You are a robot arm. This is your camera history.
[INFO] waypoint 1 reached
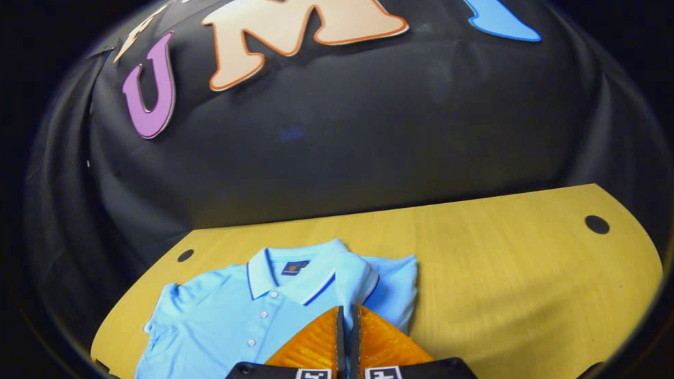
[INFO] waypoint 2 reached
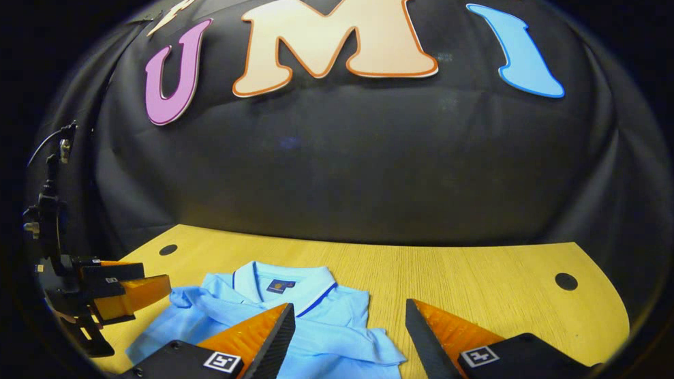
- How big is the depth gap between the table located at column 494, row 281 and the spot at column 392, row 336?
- 5.3 centimetres
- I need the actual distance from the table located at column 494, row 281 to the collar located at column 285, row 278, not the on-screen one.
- 33.7 centimetres
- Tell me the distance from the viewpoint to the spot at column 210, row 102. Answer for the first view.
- 34.3 centimetres
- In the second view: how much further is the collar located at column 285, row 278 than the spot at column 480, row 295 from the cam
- 9.6 centimetres
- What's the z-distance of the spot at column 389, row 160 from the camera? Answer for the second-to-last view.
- 35.0 centimetres
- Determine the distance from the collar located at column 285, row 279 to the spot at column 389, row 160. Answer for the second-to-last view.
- 26.4 centimetres
